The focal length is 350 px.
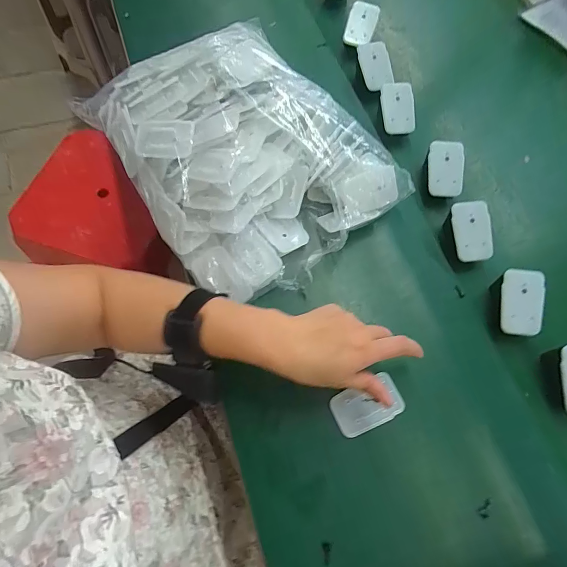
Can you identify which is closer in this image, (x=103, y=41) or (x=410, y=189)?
(x=410, y=189)

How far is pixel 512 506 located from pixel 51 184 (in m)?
0.885

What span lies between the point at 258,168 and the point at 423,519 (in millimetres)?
388

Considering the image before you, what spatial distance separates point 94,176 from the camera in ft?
2.391

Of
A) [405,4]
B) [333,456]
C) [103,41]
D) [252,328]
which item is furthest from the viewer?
[103,41]

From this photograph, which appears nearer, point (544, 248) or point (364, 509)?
point (364, 509)

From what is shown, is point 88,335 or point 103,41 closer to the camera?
point 88,335

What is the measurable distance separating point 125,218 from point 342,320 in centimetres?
55.6

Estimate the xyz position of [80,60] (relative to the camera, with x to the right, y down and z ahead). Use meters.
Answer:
(-0.702, -0.773, 1.278)

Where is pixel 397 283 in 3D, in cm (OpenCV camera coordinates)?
(13.2, 0.1, 40.4)

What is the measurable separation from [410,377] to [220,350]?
203 mm

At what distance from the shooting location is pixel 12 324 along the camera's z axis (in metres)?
0.245

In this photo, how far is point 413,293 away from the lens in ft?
1.320

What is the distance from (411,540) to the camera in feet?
1.037

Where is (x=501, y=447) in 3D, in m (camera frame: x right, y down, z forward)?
(0.217, 0.163, 0.338)

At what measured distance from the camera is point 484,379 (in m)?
0.370

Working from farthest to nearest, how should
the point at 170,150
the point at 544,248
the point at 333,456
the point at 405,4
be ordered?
the point at 405,4 > the point at 544,248 > the point at 170,150 > the point at 333,456

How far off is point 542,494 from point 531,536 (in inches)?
1.54

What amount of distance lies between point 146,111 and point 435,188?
1.162 feet

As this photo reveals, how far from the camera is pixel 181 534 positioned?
35.4 cm

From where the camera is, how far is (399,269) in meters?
0.410

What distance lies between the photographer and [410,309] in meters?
0.395

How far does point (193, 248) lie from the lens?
0.392 meters
